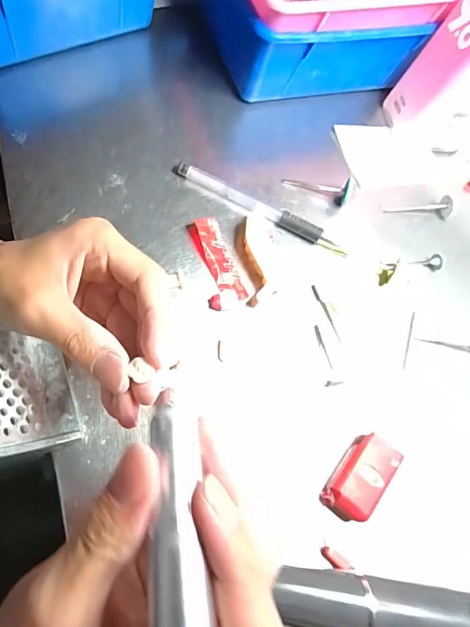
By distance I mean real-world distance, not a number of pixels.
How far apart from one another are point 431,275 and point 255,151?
155 mm

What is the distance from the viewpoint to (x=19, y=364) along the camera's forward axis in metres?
0.22

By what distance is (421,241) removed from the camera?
0.34 m

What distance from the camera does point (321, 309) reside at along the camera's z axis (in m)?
0.30

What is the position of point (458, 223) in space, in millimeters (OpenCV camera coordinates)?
(160, -70, 366)

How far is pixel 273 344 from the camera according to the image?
0.28 m

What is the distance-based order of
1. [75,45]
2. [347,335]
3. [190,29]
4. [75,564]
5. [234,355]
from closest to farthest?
[75,564]
[234,355]
[347,335]
[75,45]
[190,29]

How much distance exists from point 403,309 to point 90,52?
325 mm

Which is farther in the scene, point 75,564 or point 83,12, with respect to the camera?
point 83,12

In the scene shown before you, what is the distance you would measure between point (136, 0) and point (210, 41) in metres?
0.07

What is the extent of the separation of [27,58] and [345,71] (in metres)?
0.26

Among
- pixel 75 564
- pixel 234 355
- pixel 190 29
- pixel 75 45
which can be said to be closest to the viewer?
pixel 75 564

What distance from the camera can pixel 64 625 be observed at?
120 mm

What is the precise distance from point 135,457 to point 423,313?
0.796 ft

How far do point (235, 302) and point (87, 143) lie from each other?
0.17 metres

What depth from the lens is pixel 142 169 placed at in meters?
0.31

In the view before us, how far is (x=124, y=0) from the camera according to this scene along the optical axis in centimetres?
32.7

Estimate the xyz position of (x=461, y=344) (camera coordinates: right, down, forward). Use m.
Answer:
(0.138, 0.019, 0.315)

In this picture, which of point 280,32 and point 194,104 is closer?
point 280,32

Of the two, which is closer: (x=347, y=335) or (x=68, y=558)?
(x=68, y=558)

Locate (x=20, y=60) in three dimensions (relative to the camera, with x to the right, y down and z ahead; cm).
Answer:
(-17.9, -21.0, 31.3)

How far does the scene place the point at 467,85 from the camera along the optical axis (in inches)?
13.16

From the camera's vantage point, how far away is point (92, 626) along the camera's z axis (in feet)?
0.41
